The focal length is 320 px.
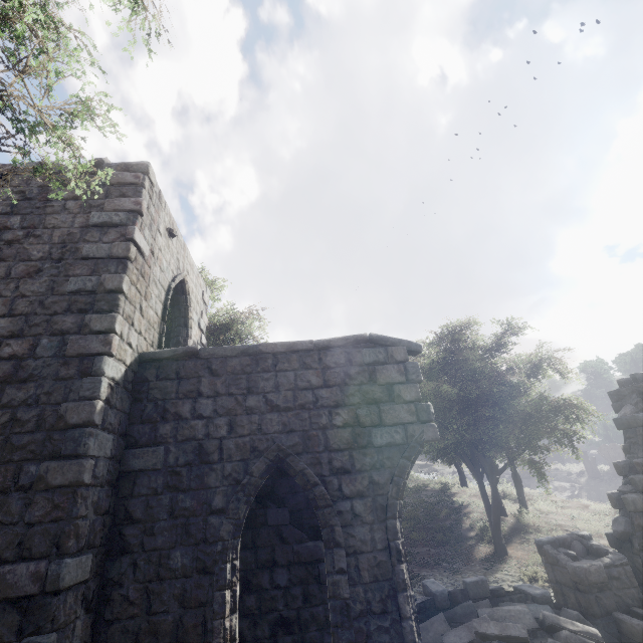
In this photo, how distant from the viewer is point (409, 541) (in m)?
16.1

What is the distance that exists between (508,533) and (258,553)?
44.8ft

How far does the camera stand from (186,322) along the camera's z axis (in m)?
10.1

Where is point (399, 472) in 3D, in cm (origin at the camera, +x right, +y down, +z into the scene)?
(146, 283, 603)

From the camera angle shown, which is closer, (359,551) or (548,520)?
(359,551)

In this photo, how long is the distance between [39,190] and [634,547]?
56.0ft

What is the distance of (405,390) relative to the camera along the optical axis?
677cm

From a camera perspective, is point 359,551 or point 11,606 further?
point 359,551

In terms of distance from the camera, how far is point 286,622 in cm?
720

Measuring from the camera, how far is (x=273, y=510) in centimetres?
812

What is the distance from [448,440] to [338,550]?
1035 cm

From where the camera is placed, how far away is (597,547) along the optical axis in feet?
27.9

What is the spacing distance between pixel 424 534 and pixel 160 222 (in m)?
18.5

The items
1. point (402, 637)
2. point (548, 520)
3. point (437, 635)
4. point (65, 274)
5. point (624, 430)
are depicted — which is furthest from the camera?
point (548, 520)

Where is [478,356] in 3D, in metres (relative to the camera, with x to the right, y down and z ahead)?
(7.10, 1.56, 14.52)

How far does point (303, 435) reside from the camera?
627 cm

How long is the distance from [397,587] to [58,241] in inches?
355

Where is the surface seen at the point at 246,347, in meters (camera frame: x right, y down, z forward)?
(-1.63, 0.56, 6.99)

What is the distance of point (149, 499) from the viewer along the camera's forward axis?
562 centimetres

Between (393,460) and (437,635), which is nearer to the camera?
(393,460)

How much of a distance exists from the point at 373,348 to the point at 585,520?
17.2 m

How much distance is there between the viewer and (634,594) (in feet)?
25.1

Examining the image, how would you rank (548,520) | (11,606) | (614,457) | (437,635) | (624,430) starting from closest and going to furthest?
(11,606) < (437,635) < (624,430) < (548,520) < (614,457)
